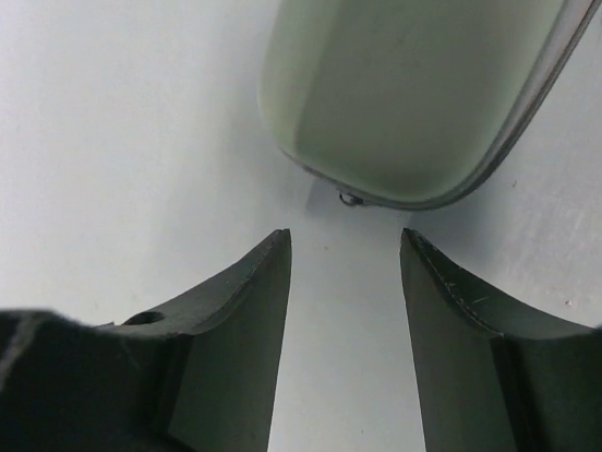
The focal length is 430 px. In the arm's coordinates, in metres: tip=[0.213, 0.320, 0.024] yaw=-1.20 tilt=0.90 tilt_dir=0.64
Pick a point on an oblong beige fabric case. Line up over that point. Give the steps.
Oblong beige fabric case: pixel (422, 42)
Where the gripper would land: (351, 232)
Offset right in the image ~ 0.034 m
Offset up in the image ~ 0.053 m
Image right, in the arm's axes = (cos(yaw), sin(yaw)) = (cos(-1.20), sin(-1.20)) = (0.362, -0.932)
Image up, in the arm's axes = (-sin(yaw), cos(yaw)) = (0.932, 0.362)
Move = offset right * image right + offset up * image up = 0.034 * (0.362, -0.932) + 0.053 * (0.932, 0.362) = (0.062, -0.013) m
Goal = tip + move = (0.213, 0.320) + (0.062, -0.013) = (0.275, 0.307) m
Distance to move = sqrt(0.062**2 + (-0.013)**2) = 0.063 m
Already lined up (within 0.02 m)? 0.063 >= 0.02, so no
